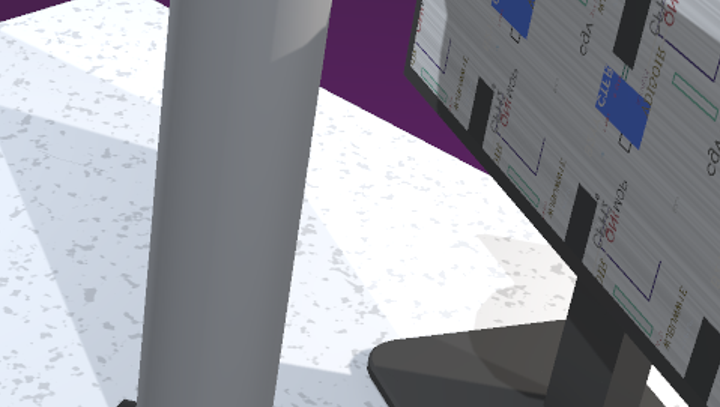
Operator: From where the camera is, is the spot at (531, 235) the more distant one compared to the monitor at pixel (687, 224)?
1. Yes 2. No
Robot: 1
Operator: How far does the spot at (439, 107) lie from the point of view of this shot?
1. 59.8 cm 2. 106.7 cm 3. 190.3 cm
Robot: 2
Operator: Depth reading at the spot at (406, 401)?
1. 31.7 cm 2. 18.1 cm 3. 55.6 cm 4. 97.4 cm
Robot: 4
